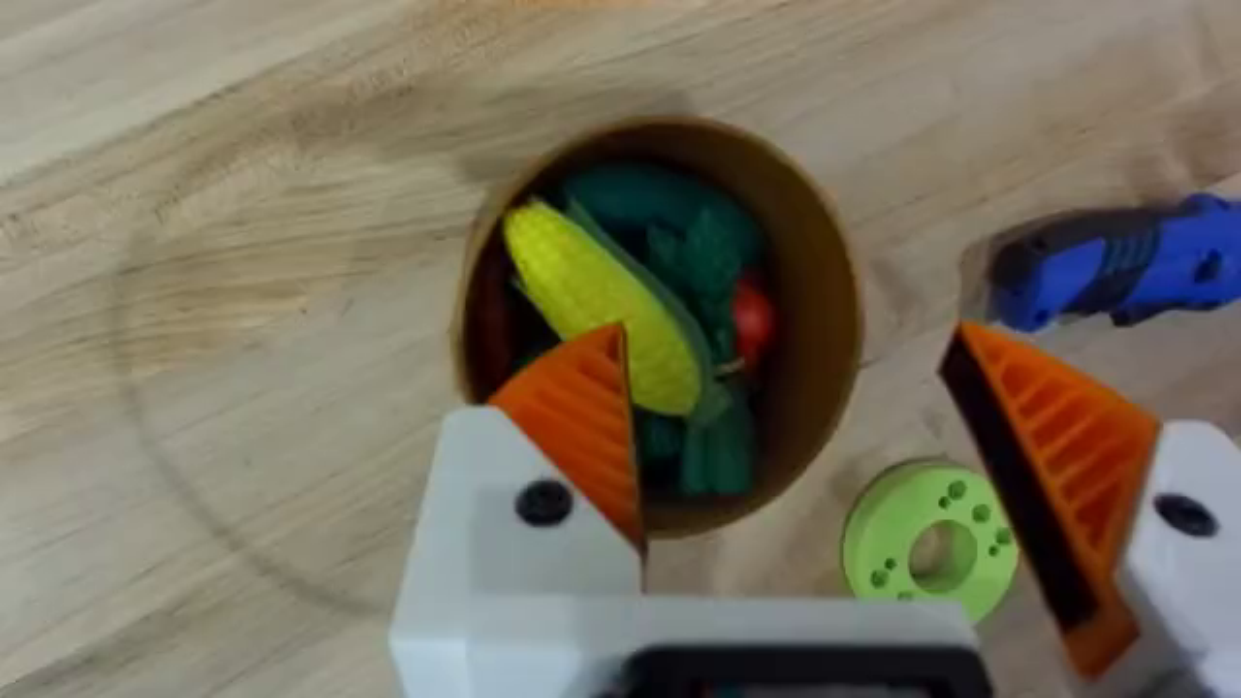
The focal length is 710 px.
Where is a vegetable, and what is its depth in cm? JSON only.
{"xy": [753, 322], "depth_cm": 29.3}
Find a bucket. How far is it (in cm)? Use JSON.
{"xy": [825, 291], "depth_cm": 27.9}
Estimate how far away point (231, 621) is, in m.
0.311
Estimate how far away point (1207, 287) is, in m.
0.332
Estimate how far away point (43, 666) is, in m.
0.300
